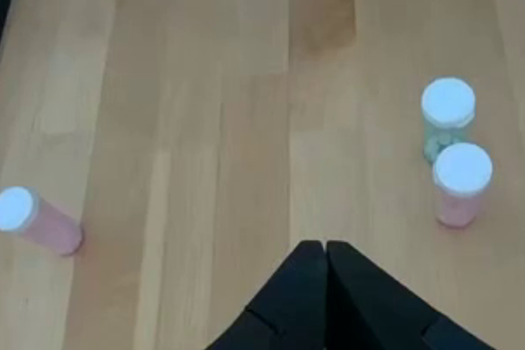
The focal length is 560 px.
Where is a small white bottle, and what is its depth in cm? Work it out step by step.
Position in the image: (447, 94)
Edge pixels: (425, 120), (472, 118)
Span in pixels = √((472 - 425)² + (120 - 118)²) = 47 px
True span ≈ 2.3 cm
Depth = focal length · true span / span in pixels = 560 · 2.3 / 47 = 27.4 cm
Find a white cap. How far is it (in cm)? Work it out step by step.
Position in the image: (463, 166)
Edge pixels: (438, 157), (487, 182)
Span in pixels = √((487 - 438)² + (182 - 157)²) = 55 px
True span ≈ 2.6 cm
Depth = focal length · true span / span in pixels = 560 · 2.6 / 55 = 26.5 cm
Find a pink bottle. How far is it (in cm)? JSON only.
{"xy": [21, 215], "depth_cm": 31.3}
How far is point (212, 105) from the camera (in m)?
0.390
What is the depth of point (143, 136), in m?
0.392
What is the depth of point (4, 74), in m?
0.445
